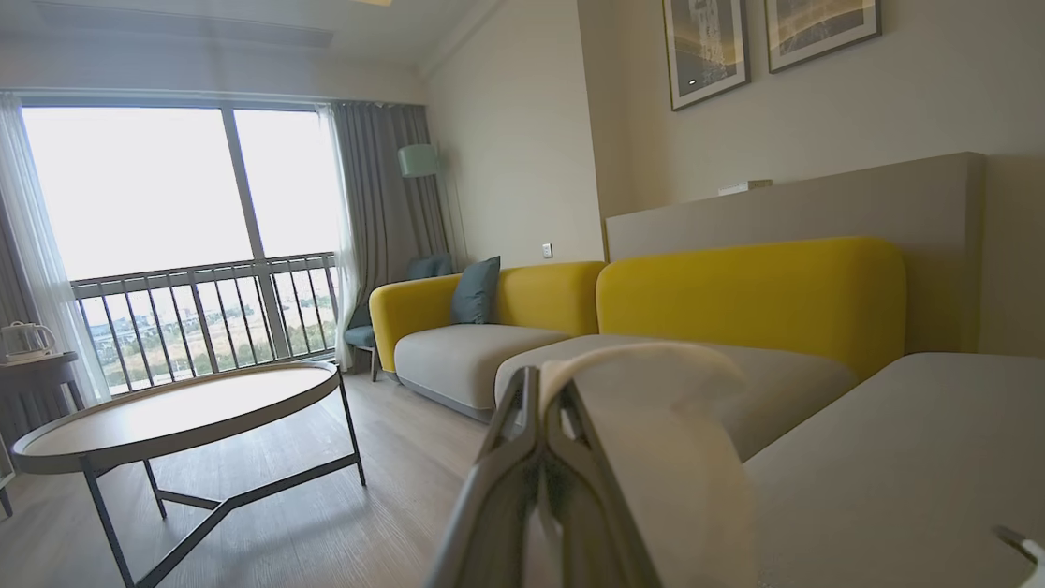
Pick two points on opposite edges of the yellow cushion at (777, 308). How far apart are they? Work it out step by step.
Physical span ≈ 108.6 cm
Edge pixels: (597, 308), (905, 308)
Span in pixels = 905 − 597 = 308 px
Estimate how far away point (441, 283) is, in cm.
282.3
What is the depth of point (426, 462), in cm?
171.2
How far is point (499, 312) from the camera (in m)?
2.66
